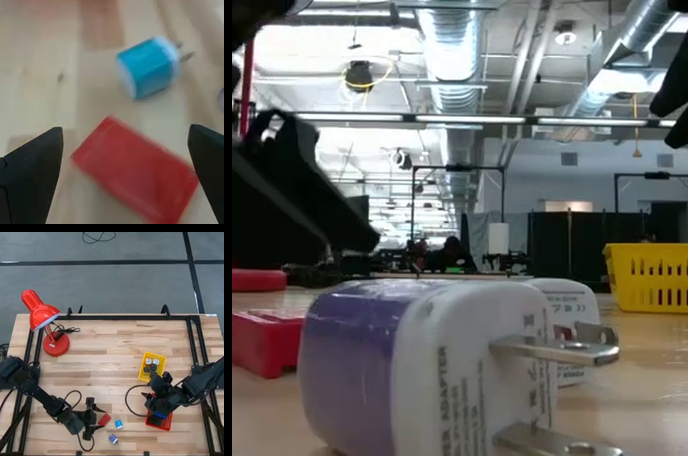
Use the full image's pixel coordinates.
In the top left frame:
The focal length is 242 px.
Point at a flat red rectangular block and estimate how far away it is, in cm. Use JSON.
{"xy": [135, 168], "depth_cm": 12.4}
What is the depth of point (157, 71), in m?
0.152
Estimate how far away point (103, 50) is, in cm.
21.0
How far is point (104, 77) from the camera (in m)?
0.189
